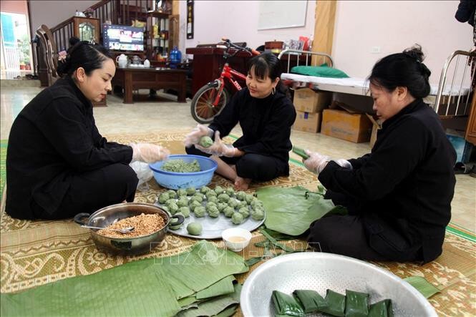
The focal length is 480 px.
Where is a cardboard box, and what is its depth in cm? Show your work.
Location: (346, 125)
Endpoints: (322, 119), (371, 132)
Size in pixels = √((371 − 322)² + (132 − 119)²) = 51 px
Actual size ≈ 41.8 cm
Distance = focal length × actual size / size in pixels = 480 × 41.8 / 51 = 393.4 cm
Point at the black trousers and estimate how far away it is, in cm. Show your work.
Location: (356, 236)
Endpoints: (313, 222), (421, 259)
Size in pixels = √((421 − 313)² + (259 − 222)²) = 114 px
Actual size ≈ 43.6 cm
Distance = focal length × actual size / size in pixels = 480 × 43.6 / 114 = 183.6 cm
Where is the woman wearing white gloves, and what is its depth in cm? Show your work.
Location: (391, 175)
Endpoints: (372, 259), (419, 49)
Size in pixels = √((419 − 372)² + (259 − 49)²) = 215 px
Actual size ≈ 79.2 cm
Distance = focal length × actual size / size in pixels = 480 × 79.2 / 215 = 176.8 cm
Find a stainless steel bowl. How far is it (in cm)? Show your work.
Location: (122, 214)
Endpoints: (74, 221), (180, 222)
Size in pixels = √((180 − 74)² + (222 − 221)²) = 106 px
Actual size ≈ 39.7 cm
Distance = focal length × actual size / size in pixels = 480 × 39.7 / 106 = 179.8 cm
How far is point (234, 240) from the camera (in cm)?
189.4
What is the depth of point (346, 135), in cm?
405.1
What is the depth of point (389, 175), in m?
1.734
